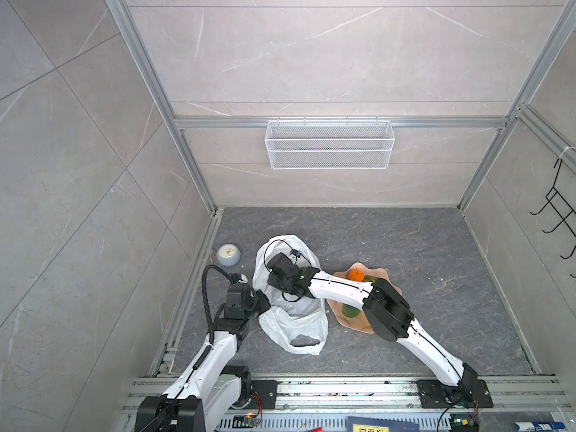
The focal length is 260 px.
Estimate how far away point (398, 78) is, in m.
0.831
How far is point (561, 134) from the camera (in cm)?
75.6
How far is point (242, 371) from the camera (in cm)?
66.2
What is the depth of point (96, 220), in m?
0.644
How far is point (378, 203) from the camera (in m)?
1.262
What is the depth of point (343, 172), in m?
1.134
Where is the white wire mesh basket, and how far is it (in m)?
(364, 148), 0.951 m
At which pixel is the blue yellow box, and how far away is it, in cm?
(354, 424), 69.1 cm
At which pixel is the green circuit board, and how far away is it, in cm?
(459, 422), 72.0 cm
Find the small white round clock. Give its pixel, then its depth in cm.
(228, 255), 100.9 cm
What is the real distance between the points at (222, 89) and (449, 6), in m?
0.702
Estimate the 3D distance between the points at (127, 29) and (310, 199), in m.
0.807
